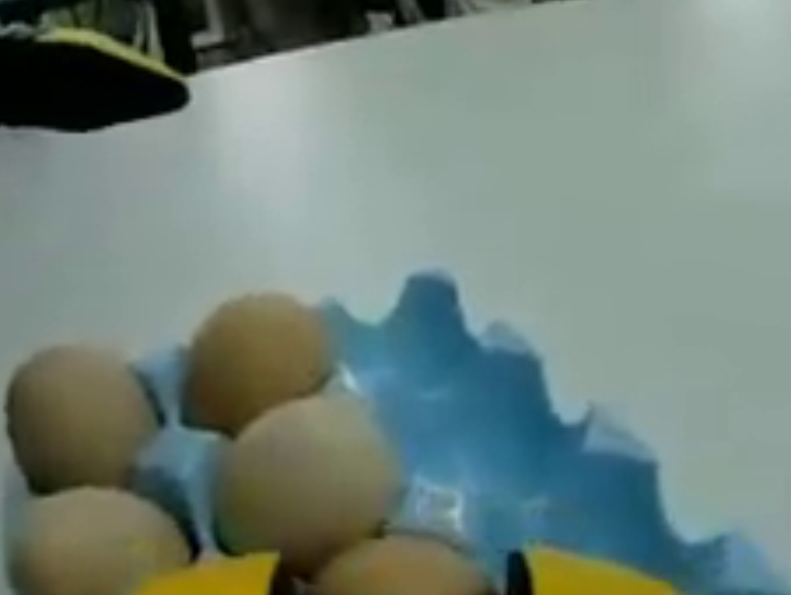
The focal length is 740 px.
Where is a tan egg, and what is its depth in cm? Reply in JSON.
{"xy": [264, 355], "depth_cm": 18.3}
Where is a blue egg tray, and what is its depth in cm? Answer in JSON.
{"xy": [519, 484], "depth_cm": 16.4}
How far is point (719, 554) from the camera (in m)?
0.124
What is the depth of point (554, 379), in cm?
22.6
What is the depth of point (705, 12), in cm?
64.0
